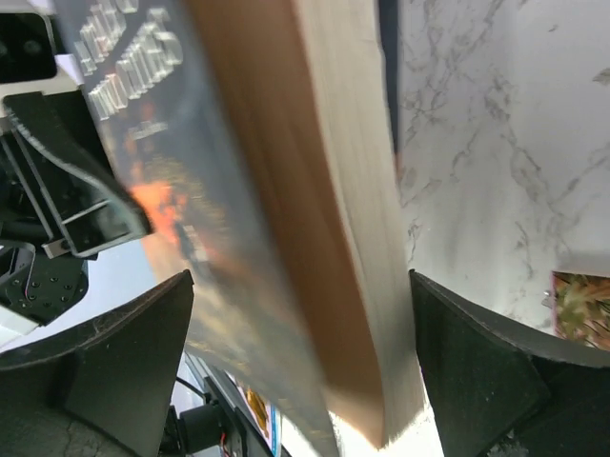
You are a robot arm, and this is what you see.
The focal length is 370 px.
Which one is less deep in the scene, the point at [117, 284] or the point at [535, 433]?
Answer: point at [535, 433]
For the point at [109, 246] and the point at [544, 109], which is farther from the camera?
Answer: point at [109, 246]
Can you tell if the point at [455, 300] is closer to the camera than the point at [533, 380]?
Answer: nope
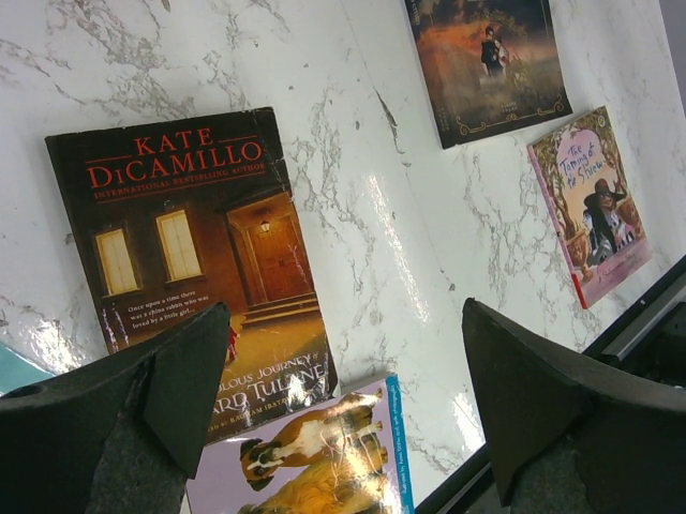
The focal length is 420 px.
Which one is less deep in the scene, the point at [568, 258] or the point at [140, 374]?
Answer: point at [140, 374]
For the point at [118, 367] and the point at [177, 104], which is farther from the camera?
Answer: point at [177, 104]
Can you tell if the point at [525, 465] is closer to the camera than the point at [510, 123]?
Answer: yep
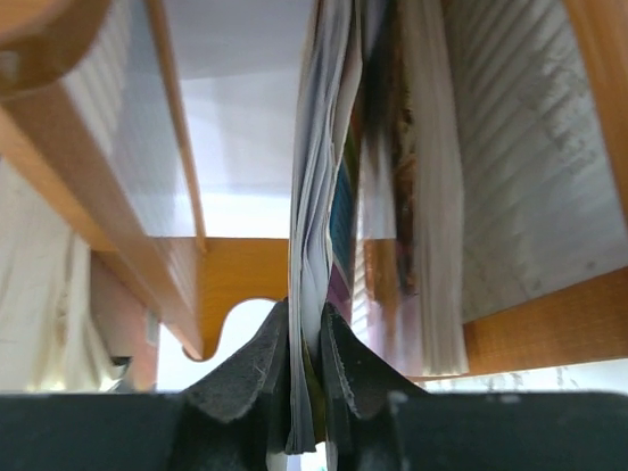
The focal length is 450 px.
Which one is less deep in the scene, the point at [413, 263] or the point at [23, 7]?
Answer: point at [23, 7]
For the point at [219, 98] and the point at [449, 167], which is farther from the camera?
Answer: point at [219, 98]
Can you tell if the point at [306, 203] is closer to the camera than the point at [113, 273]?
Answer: yep
